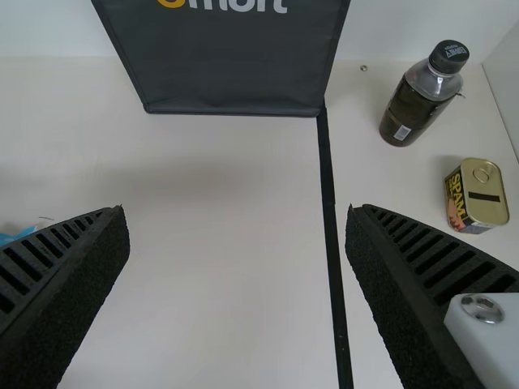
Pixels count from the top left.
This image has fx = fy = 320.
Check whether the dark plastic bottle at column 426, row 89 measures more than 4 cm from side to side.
Yes.

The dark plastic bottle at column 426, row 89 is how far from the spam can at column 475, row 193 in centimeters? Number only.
15.8

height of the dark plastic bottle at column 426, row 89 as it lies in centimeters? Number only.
16.2

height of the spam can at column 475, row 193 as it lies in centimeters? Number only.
4.7

